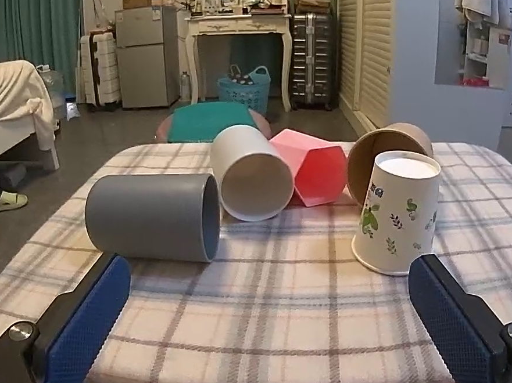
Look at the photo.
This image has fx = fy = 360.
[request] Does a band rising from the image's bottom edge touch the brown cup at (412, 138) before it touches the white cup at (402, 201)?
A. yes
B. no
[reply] B.
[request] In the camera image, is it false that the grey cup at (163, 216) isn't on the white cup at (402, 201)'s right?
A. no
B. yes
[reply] A.
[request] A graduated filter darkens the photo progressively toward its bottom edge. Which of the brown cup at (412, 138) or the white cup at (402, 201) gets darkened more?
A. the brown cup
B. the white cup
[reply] B.
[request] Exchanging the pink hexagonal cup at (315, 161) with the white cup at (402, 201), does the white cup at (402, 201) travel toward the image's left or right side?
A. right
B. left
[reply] B.
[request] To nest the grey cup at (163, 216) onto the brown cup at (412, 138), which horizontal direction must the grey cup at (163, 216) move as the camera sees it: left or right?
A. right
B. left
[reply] A.
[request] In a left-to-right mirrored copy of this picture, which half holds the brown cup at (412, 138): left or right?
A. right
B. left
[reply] B.
